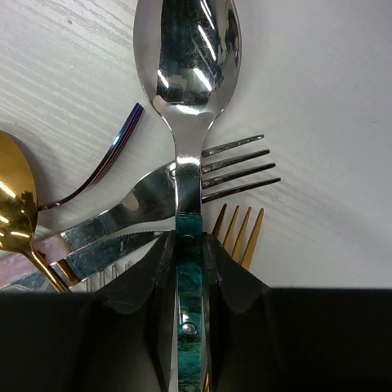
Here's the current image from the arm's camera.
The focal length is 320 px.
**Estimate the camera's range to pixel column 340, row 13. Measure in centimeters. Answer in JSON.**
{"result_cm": 14.2}

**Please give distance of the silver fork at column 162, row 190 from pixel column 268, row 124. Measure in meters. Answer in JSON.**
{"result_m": 0.058}

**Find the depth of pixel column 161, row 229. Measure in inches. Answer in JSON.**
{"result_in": 6.2}

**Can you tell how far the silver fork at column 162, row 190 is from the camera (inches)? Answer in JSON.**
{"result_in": 5.8}

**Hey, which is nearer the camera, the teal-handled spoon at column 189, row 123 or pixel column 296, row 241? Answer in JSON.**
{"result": "teal-handled spoon at column 189, row 123"}

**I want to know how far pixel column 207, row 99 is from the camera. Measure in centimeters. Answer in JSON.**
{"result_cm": 13.4}

